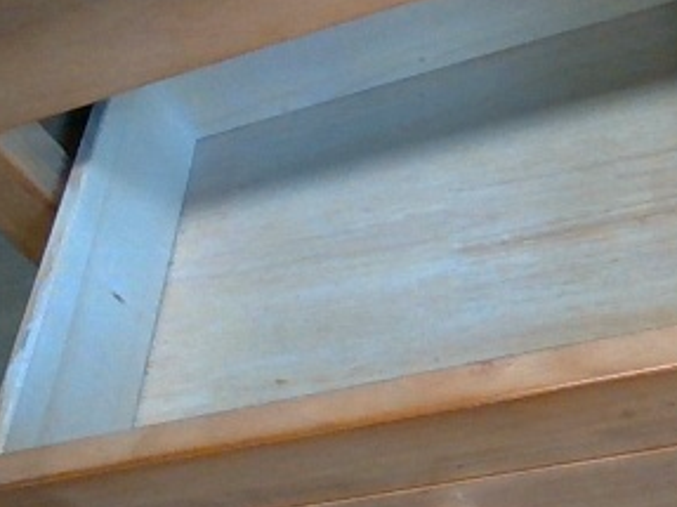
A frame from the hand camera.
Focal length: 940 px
Prompt: What is the direct line distance between point (142, 232) and point (345, 371)? (in mm) A rough figure will do. Format: JSON
Response: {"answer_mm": 140}

Prompt: is the open drawer near (496, 486) nearer to camera compared to point (666, 194)
Format: JSON
Response: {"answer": true}

